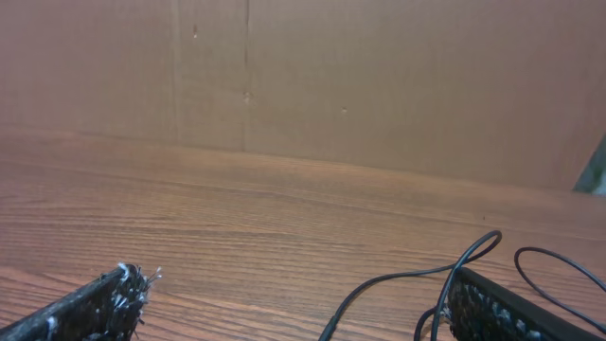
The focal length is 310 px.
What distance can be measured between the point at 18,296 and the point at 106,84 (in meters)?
0.469

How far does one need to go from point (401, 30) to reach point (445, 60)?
0.093m

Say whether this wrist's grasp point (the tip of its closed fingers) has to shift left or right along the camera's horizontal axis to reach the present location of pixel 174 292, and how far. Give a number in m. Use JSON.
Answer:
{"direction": "left", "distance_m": 0.128}

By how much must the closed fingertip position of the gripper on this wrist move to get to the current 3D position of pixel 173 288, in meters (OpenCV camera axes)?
(-0.130, 0.088, 0.220)

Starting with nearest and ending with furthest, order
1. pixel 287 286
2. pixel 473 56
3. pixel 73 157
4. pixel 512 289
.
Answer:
pixel 287 286
pixel 512 289
pixel 473 56
pixel 73 157

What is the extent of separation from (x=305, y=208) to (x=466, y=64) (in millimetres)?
377

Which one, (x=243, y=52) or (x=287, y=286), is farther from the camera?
(x=243, y=52)

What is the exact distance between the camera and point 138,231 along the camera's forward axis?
0.390 meters

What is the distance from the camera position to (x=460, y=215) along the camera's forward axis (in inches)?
19.25

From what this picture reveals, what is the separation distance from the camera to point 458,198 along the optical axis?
541 millimetres

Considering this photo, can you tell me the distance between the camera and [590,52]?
19.69 inches

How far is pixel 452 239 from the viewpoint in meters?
0.429

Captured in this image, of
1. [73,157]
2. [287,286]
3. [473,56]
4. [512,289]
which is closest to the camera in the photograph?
[287,286]

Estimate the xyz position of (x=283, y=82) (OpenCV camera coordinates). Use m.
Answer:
(-0.032, -0.165, 0.587)

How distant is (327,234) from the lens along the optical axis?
1.370 feet

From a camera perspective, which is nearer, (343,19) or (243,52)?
(343,19)

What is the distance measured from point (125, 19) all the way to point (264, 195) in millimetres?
430

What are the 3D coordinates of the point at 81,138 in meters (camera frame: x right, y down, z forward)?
(-0.462, -0.064, 0.644)

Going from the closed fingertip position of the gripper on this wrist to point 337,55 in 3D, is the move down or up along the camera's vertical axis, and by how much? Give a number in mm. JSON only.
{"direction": "up", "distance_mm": 240}

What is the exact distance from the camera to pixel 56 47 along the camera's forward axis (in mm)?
612

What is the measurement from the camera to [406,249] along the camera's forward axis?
15.81 inches

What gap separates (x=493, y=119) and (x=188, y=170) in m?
0.567

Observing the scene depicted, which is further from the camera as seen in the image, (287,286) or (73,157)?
(73,157)

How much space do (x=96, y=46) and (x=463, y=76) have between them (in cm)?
69.9

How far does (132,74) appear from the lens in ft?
2.021

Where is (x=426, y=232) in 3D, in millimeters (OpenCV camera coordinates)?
(182, 91, 441)

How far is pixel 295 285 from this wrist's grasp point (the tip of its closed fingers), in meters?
0.254
